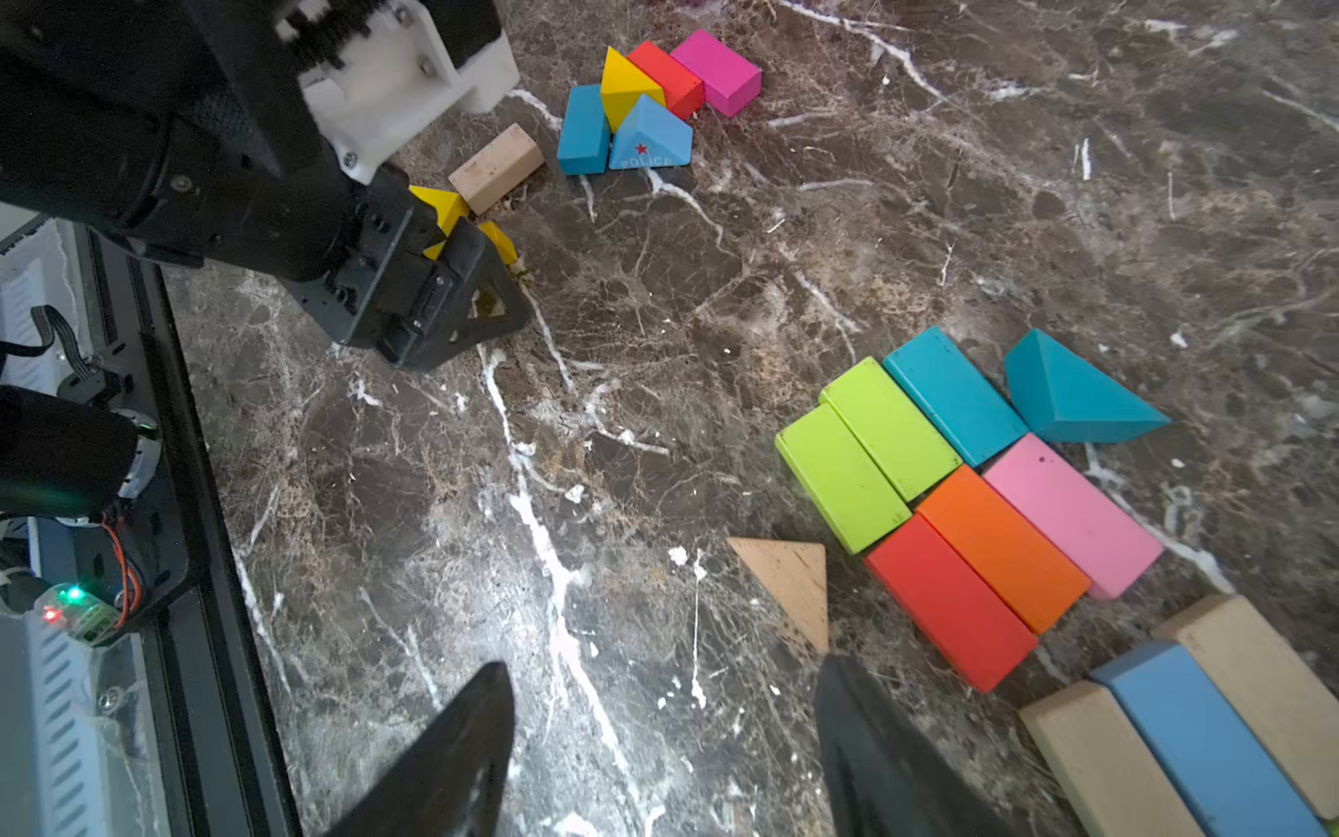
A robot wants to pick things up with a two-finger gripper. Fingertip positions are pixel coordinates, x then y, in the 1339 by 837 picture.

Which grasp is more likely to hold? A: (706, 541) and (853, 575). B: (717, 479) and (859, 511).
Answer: A

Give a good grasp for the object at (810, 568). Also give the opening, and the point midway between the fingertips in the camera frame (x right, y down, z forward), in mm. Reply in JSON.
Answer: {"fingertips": [[752, 613], [833, 531]], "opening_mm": 50, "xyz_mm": [57, 66, 212]}

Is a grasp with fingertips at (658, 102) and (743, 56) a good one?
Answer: No

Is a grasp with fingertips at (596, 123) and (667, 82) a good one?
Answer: Yes

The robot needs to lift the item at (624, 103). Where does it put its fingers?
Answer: [[596, 126], [667, 81]]

